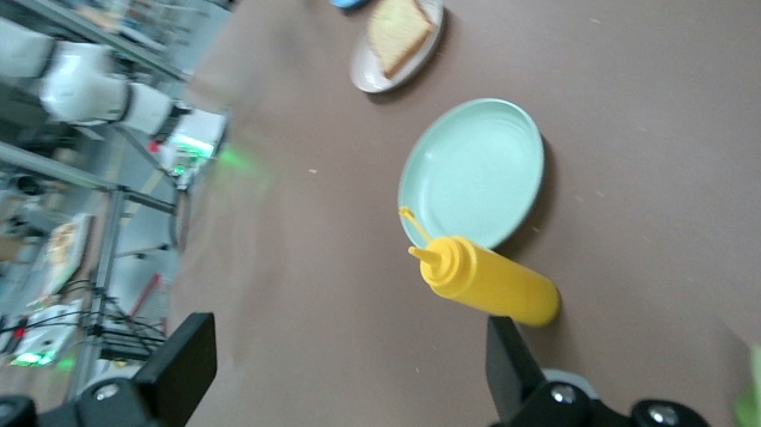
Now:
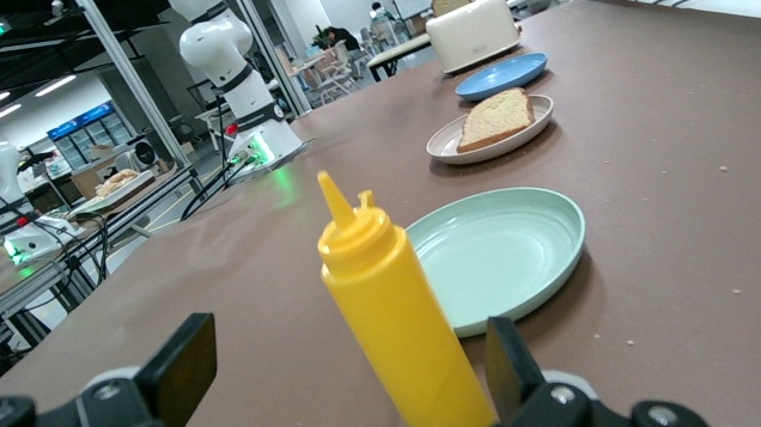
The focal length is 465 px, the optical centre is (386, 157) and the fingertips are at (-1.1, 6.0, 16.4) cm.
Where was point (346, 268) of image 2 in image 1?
[458, 287]
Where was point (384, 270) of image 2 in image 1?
[476, 274]
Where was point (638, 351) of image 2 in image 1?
[608, 197]
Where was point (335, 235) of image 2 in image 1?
[436, 273]
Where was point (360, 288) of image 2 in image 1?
[469, 291]
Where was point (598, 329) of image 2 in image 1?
[578, 193]
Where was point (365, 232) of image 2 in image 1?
[454, 263]
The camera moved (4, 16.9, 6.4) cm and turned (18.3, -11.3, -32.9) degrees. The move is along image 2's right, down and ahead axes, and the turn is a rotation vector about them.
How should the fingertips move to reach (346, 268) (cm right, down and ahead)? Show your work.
Same point in image 1: (458, 287)
Lens distortion: small
Corrected for the turn = (458, 287) rotated by (-18.3, 11.3, 32.9) degrees = (423, 523)
Disparity in y = 523 − 268 = 255 px
Pixels from centre = 523 − 157 = 366 px
Depth = (focal length × move down − pixels from centre × move ahead) / disparity = (465 × 16.9 − 366 × 6.4) / 255 = (7858.5 − 2342.4) / 255 = 5516.1 / 255 = 21.6 cm
Right of the camera = (x − centre x) × depth / focal length = (346 − 386) × 21.6 / 465 = -1.9 cm
Down from the camera = (y − centre y) × depth / focal length = (268 − 157) × 21.6 / 465 = 5.2 cm
Offset = (right, down, depth) − fingertips = (-1.9, 5.2, 21.6) − (-1.1, 6.0, 16.4) = (-0.8, -0.8, 5.2) cm
Between the fingers? no
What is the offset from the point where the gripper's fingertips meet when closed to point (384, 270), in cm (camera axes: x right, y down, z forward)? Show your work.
Same point in image 1: (476, 274)
Lens distortion: small
Corrected for the turn = (476, 274) rotated by (-18.3, 11.3, 32.9) degrees = (450, 523)
Disparity in y = 523 − 270 = 253 px
Pixels from centre = 523 − 157 = 366 px
Depth = (focal length × move down − pixels from centre × move ahead) / disparity = (465 × 16.9 − 366 × 6.4) / 253 = (7858.5 − 2342.4) / 253 = 5516.1 / 253 = 21.8 cm
Right of the camera = (x − centre x) × depth / focal length = (384 − 386) × 21.8 / 465 = -0.1 cm
Down from the camera = (y − centre y) × depth / focal length = (270 − 157) × 21.8 / 465 = 5.3 cm
Offset = (right, down, depth) − fingertips = (-0.1, 5.3, 21.8) − (-1.1, 6.0, 16.4) = (1.0, -0.7, 5.4) cm
Between the fingers? no
